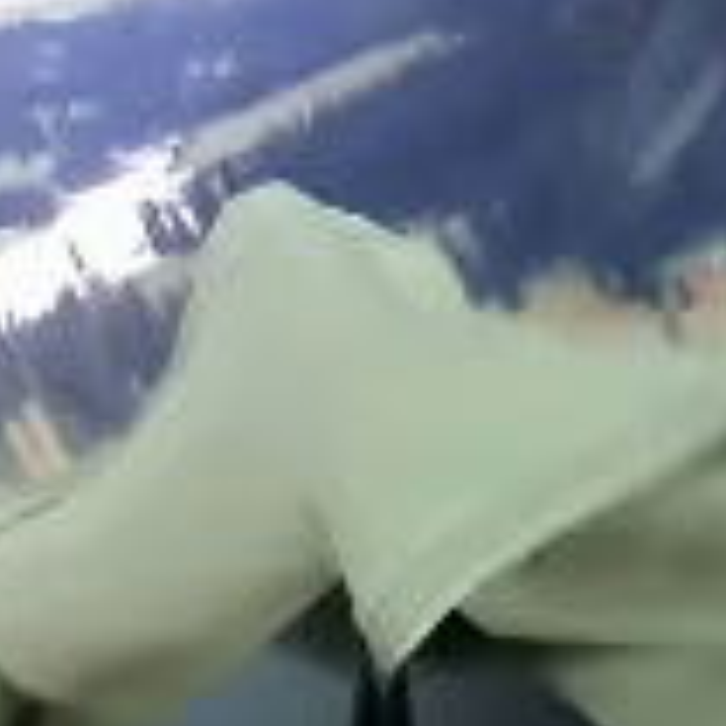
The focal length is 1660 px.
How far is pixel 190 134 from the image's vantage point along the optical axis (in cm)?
51.5

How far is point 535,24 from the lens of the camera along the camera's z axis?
1.898ft

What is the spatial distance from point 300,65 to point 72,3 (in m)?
0.075

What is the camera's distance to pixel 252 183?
1.696 ft

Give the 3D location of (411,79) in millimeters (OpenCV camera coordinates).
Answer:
(16, -95, 551)

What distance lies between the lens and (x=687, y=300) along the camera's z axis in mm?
555

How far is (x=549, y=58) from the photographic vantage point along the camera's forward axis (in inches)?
22.64

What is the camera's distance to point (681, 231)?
1.856ft

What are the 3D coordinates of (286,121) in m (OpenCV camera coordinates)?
(-0.024, -0.077, 0.529)

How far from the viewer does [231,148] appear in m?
0.518

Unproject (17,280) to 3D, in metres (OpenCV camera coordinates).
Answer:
(-0.100, -0.024, 0.479)

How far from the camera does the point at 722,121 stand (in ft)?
1.944

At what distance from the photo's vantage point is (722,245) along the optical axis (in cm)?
56.9
